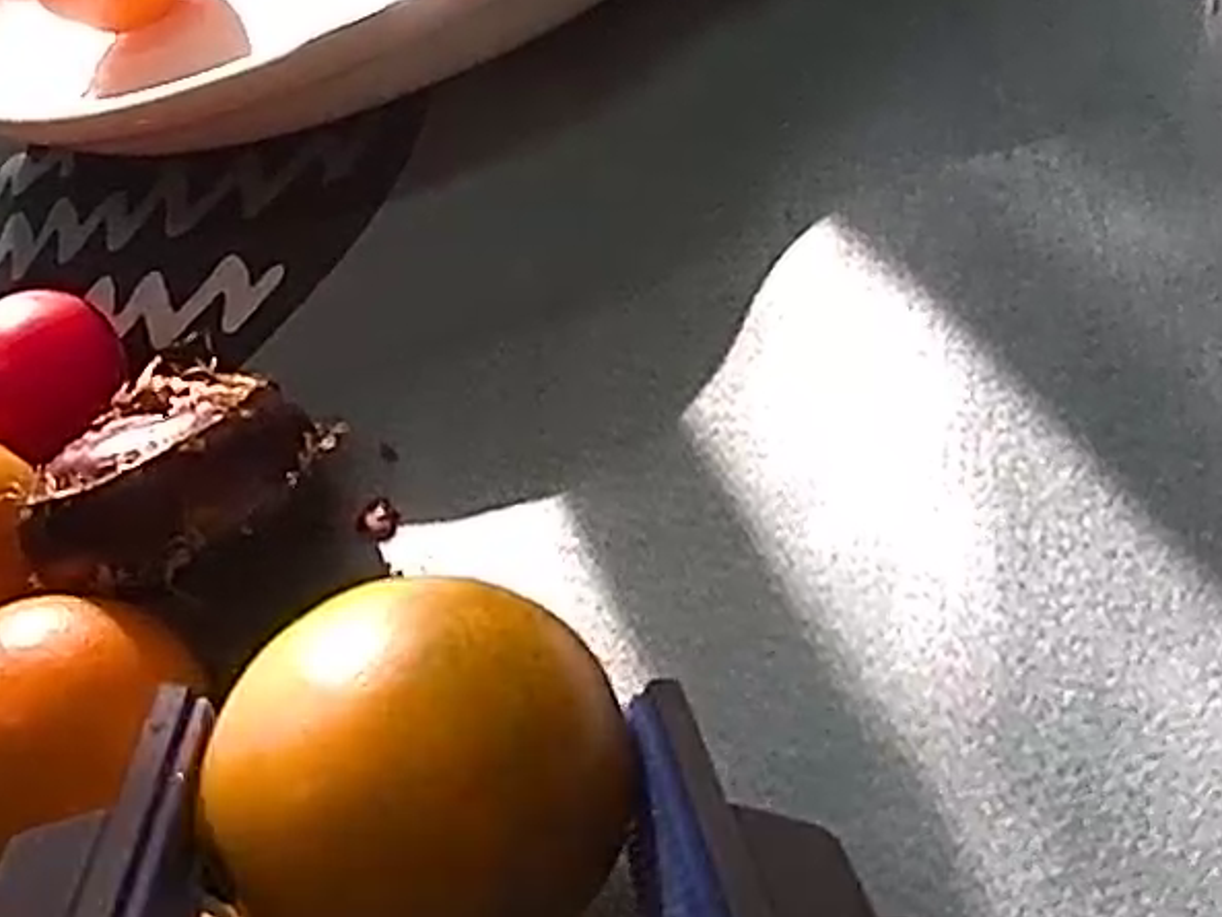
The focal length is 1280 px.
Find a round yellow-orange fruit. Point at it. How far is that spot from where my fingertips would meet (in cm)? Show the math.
Where the fingertips would meet: at (445, 753), depth ~ 12.9 cm
Round yellow-orange fruit: at (417, 777), depth ~ 10.1 cm
Forward = object depth - fingertip depth = 10.1 - 12.9 = -2.8 cm
Right of the fingertips ~ -0.3 cm
Down from the fingertips ~ -0.6 cm
Distance = sqrt(forward**2 + right**2 + down**2) = sqrt((-2.8)**2 + (-0.3)**2 + (-0.6)**2) = 2.9 cm
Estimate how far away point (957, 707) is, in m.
0.112
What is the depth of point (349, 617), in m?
0.112
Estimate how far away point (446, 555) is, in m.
0.160
